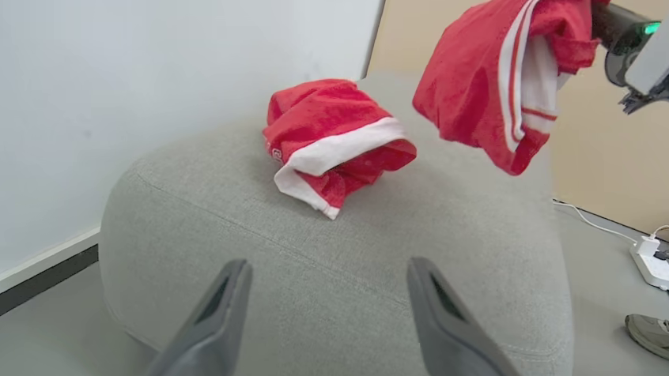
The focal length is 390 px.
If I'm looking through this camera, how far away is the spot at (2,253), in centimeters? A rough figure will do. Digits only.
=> 55
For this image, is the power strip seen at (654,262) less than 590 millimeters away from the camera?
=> No
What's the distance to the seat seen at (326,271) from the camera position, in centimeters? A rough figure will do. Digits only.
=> 37
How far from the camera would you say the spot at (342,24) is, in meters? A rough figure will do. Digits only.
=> 1.38
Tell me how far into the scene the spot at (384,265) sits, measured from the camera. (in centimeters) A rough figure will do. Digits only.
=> 37
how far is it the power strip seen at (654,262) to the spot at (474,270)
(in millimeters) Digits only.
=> 1266
